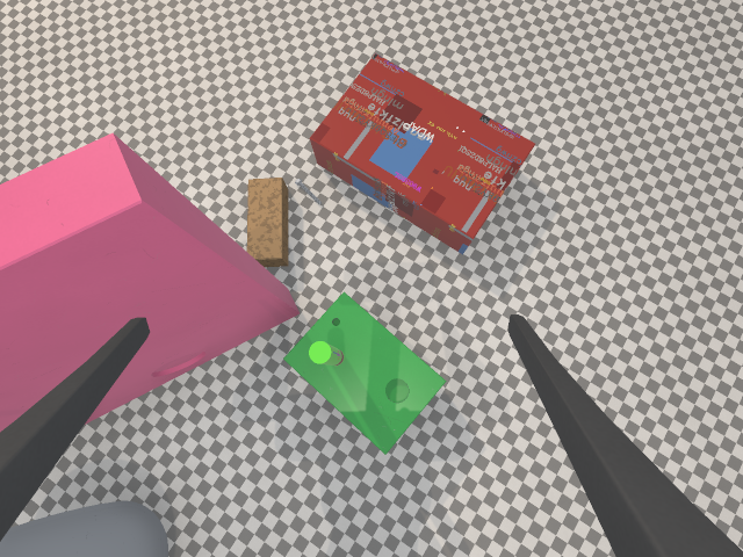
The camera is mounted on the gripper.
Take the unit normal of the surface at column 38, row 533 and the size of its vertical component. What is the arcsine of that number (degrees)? 3°.
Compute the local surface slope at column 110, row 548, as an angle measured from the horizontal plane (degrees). 85°.
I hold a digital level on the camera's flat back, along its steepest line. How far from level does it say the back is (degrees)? 13°.
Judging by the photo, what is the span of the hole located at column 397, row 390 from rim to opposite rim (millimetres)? 14 mm.
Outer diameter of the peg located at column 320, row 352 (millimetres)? 10 mm.
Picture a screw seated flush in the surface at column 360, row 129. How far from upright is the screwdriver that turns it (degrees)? 0°.
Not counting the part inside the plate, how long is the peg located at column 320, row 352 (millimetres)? 68 mm.
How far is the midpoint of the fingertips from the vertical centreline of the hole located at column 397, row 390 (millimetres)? 32 mm.
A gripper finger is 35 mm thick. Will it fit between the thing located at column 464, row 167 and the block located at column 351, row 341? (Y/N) Y.
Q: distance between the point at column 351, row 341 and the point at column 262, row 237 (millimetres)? 99 mm.
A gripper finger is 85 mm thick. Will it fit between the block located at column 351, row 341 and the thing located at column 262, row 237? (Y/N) N.
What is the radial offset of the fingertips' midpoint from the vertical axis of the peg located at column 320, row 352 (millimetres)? 14 mm.
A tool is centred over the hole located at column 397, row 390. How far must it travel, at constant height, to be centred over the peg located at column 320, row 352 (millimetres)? 40 mm.
